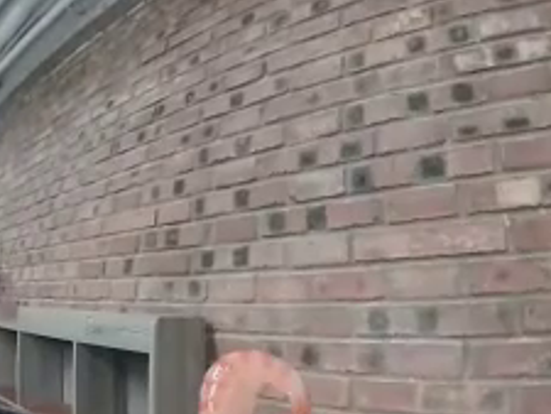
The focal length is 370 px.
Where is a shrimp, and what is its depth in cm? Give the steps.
Position in the image: (228, 395)
Edges: (202, 394), (302, 381)
Size in the image = sqrt((302 - 202)^2 + (394 - 381)^2) = 101 px
True size: about 3.5 cm
Depth = focal length * true size / size in the image = 370 * 3.5 / 101 = 12.8 cm
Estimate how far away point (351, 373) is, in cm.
55.2
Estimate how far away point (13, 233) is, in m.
1.27
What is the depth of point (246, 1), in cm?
82.4
